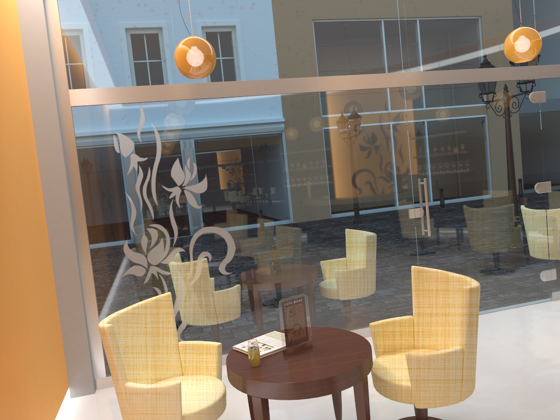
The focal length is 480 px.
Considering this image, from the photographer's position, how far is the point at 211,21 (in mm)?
4426

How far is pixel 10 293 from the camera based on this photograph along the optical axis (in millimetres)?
2920

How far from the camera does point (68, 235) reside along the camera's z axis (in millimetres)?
4128

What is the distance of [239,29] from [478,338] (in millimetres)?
3684

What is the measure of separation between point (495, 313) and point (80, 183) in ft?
14.6

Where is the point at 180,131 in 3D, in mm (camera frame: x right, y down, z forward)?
(-901, -713, 4404)

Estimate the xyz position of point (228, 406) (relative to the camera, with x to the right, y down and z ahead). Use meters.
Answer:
(-0.40, 1.52, 3.76)

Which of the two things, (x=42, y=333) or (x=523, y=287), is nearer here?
(x=42, y=333)

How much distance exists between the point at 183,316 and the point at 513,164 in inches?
151

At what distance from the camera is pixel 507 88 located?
5245mm

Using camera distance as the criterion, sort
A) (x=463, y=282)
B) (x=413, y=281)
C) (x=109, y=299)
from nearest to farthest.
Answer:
(x=463, y=282) → (x=413, y=281) → (x=109, y=299)

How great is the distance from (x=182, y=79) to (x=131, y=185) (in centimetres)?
106

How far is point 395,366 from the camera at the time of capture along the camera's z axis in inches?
121

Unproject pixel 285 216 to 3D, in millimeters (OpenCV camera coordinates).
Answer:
(50, 61, 4687)

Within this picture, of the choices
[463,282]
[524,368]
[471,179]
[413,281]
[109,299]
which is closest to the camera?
[463,282]

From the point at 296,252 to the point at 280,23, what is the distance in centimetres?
219

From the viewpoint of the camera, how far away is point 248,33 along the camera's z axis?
4516 mm

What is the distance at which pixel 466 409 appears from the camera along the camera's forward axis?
3.35 meters

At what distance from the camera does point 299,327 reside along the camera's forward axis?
292 centimetres

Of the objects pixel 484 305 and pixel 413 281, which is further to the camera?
pixel 484 305

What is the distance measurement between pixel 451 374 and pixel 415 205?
8.39 feet

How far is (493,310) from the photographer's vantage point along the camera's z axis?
5.33m

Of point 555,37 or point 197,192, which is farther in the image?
point 555,37
